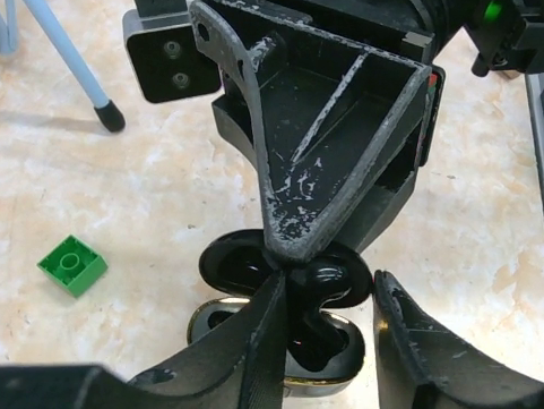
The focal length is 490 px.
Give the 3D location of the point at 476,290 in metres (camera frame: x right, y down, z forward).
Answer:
(0.165, 0.069, 0.374)

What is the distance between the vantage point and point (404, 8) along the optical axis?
0.207 metres

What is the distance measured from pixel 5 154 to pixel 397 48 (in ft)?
1.305

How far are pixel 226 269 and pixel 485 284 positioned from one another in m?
0.293

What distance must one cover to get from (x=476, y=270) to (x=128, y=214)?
0.292 metres

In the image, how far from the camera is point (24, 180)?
17.49 inches

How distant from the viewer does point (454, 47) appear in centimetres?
54.3

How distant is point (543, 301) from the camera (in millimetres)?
366

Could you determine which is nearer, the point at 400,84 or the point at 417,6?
the point at 400,84

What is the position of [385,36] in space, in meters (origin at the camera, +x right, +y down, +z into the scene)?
(0.042, -0.062, 0.178)

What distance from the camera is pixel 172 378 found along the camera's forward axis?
7.3 cm

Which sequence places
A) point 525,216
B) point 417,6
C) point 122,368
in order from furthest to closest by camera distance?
point 525,216
point 122,368
point 417,6

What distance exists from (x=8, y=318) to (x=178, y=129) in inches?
8.23

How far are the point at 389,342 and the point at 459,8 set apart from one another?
0.195 metres

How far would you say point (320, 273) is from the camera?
0.462ft

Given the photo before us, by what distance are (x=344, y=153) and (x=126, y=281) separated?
27.6 cm

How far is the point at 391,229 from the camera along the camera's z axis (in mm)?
409

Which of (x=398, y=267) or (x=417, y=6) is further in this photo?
(x=398, y=267)

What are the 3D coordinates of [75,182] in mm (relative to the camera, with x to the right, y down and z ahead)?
(-166, -18, 441)

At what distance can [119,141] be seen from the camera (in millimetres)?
467

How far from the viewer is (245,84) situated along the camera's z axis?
18.0 centimetres

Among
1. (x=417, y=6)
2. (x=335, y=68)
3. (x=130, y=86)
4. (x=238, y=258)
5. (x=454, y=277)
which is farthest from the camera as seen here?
(x=130, y=86)
